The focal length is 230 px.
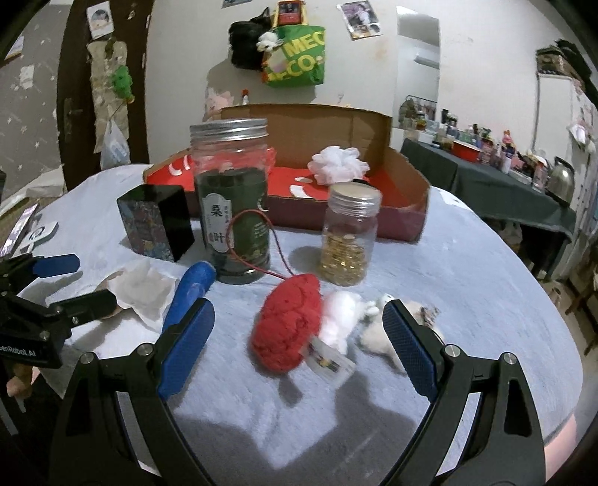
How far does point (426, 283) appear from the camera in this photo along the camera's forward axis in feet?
0.62

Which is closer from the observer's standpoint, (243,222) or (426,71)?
(243,222)

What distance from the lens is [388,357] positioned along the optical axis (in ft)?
0.42

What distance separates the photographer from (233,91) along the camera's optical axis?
121.2 cm

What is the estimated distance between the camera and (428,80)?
2.82m

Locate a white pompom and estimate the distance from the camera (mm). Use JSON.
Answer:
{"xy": [338, 165], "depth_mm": 361}

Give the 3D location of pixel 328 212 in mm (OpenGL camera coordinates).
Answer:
(24, 20, -175)

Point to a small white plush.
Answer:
(378, 329)

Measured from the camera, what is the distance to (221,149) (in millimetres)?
132

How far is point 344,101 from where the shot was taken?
46.72 inches

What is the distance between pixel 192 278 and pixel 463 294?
0.789 feet

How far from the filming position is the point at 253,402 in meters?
0.10

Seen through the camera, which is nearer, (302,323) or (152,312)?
(302,323)

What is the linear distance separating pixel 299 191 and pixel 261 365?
0.27m

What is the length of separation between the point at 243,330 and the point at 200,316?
0.189ft

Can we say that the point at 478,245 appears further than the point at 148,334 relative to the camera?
Yes

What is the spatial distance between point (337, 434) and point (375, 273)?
144 millimetres

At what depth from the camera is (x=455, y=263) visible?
0.707 feet

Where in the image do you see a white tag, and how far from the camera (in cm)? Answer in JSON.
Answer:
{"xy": [331, 362], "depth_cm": 8.3}

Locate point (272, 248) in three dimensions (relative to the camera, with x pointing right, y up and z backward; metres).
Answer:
(-0.025, -0.010, -0.229)
